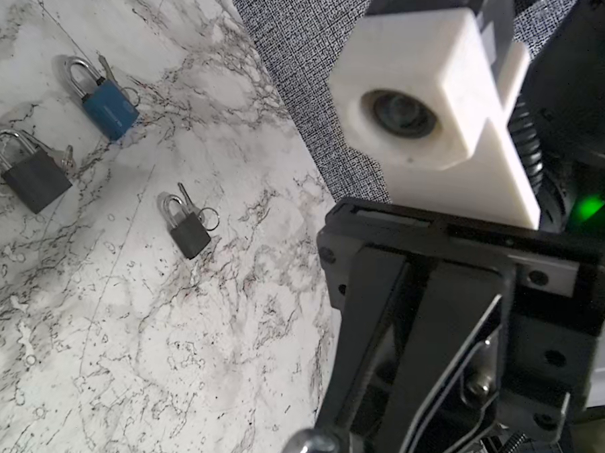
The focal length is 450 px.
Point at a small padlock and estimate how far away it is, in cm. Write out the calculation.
Pixel: (37, 181)
Edges: (5, 127), (63, 193)
Apparent size = √((63 − 5)² + (193 − 127)²) = 88 px
Physical size ≈ 5.2 cm
Distance from the camera = focal length × physical size ÷ apparent size = 450 × 5.2 ÷ 88 = 26.6 cm
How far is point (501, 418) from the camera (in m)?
0.168
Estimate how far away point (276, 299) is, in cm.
46.4
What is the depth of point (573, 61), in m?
0.171
